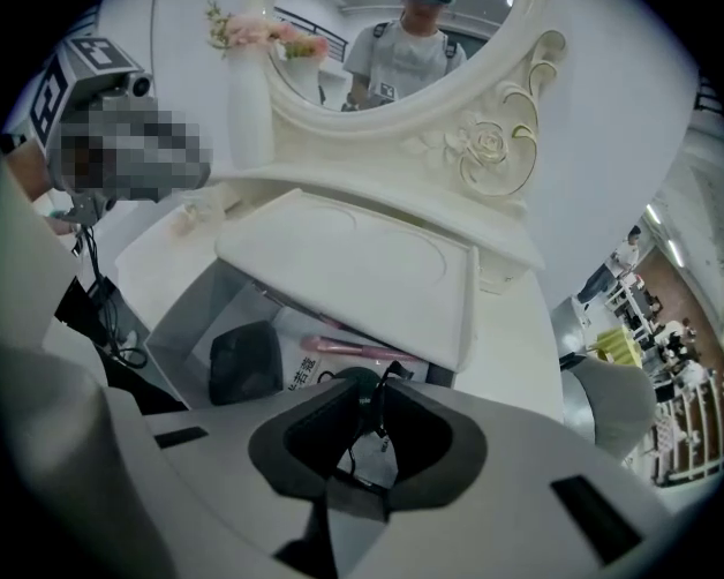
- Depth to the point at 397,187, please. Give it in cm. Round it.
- Close to 24 centimeters.
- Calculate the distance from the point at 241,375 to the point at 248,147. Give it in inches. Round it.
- 15 inches
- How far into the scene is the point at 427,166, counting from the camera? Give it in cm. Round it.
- 25 centimeters from the camera.
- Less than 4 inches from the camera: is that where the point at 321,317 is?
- no
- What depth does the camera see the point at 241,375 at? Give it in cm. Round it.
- Somewhere near 11 centimeters.
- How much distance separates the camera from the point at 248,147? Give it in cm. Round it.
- Around 24 centimeters.
